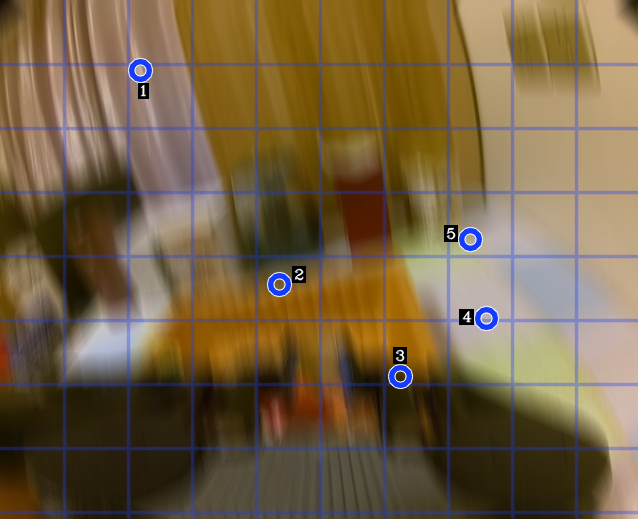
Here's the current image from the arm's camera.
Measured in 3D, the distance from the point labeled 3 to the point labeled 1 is 65 inches.
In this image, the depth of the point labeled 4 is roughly 11 inches.
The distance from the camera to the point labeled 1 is 40 inches.
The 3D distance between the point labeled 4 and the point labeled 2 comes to 9 inches.
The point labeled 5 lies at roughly 17 inches from the camera.
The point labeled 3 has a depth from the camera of 3 inches.
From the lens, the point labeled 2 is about 13 inches away.
